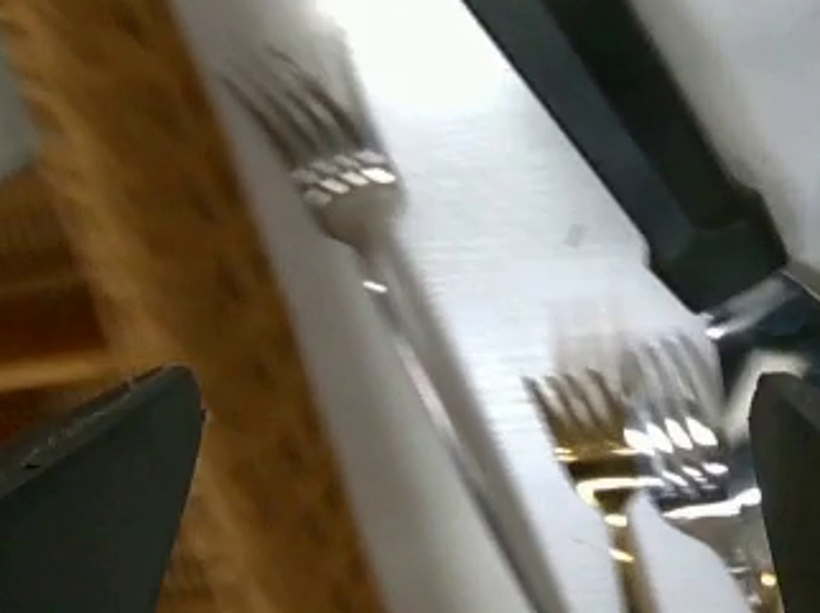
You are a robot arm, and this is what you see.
If the gold fork near (579, 403) were slid sideways to the farther side edge of the photo, which edge would it reach, right or left? Answer: left
If the gold fork near (579, 403) were nudged slightly to the left from the camera's view, would the gold fork near (579, 403) and the silver fork near (342, 171) end up further apart or closer together? Answer: closer together
